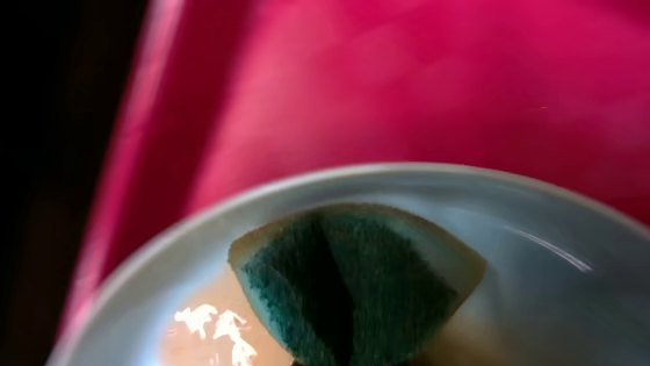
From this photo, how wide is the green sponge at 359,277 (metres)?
About 0.038 metres across.
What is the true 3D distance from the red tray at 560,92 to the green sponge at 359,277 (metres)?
They're about 0.065 metres apart.
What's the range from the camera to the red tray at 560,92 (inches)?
3.5 inches, roughly.
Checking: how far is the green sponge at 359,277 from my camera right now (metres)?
Roughly 0.075 metres from the viewpoint.
